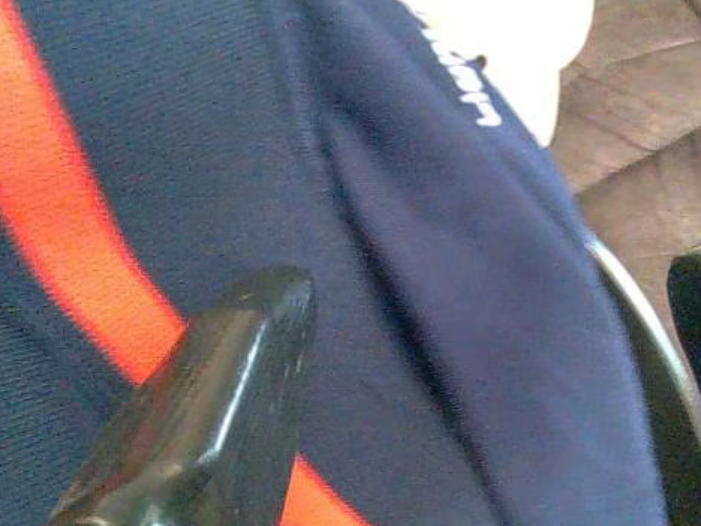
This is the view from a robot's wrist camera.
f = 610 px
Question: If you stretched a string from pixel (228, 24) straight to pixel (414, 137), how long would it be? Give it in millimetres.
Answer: about 44 millimetres

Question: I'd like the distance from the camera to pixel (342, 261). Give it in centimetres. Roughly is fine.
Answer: about 13 centimetres

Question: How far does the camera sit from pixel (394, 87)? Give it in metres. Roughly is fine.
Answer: about 0.13 metres

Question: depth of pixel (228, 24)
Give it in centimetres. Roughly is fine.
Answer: about 12 centimetres

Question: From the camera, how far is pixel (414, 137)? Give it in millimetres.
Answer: about 133 millimetres

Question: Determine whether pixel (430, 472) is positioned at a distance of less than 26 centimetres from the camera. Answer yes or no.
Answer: yes

